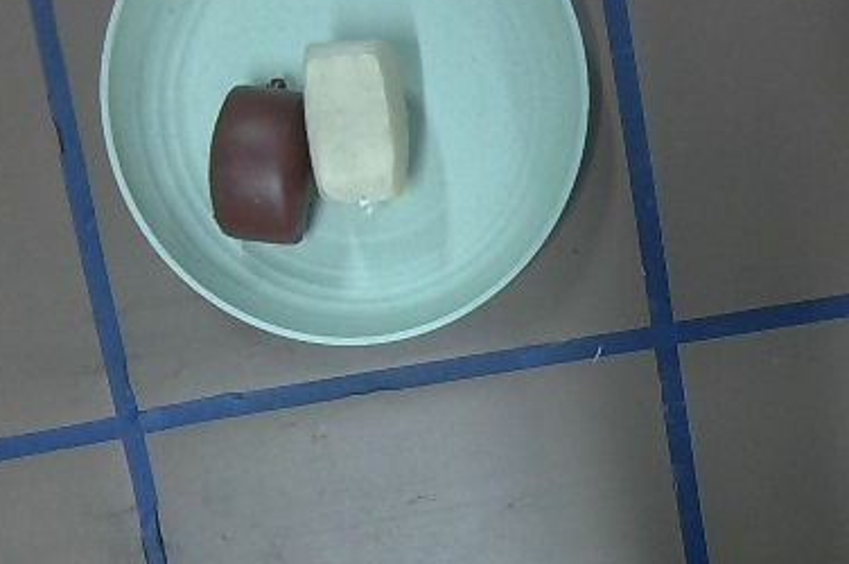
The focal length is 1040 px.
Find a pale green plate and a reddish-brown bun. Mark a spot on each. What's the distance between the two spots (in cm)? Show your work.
Pale green plate: at (482, 174), depth ≈ 44.9 cm
Reddish-brown bun: at (260, 163), depth ≈ 41.2 cm
Difference across the image ≈ 8.5 cm
Depth difference = 44.9 - 41.2 = 3.7 cm
Straight-line distance = √(difference across the image² + depth difference²) = √(8.5² + 3.7²) = 9.3 cm
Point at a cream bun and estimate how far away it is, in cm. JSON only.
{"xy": [360, 122], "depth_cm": 40.6}
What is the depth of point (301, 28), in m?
0.444
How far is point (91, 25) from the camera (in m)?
0.448
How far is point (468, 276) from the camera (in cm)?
44.7
